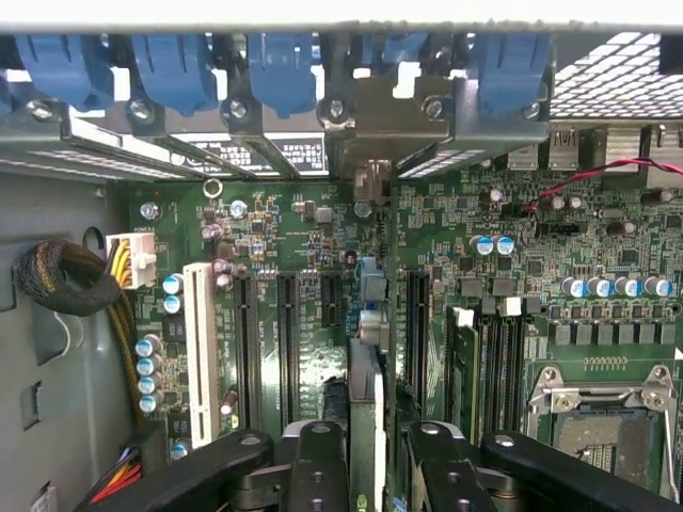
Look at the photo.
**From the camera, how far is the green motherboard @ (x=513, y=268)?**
20.1 cm.

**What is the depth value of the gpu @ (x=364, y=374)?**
13.6 cm.

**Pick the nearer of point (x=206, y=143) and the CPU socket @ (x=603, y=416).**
Point (x=206, y=143).

